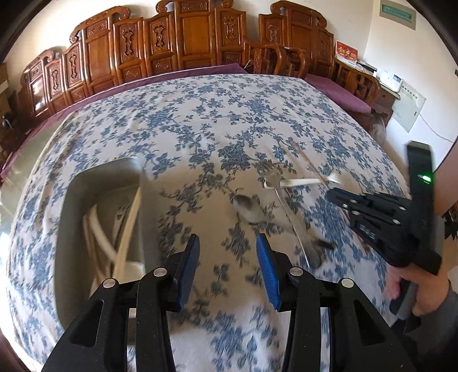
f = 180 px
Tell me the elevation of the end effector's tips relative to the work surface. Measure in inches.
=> 2.5
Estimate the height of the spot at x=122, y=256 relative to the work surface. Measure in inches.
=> 0.7
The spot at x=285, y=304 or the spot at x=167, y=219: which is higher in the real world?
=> spot at x=285, y=304
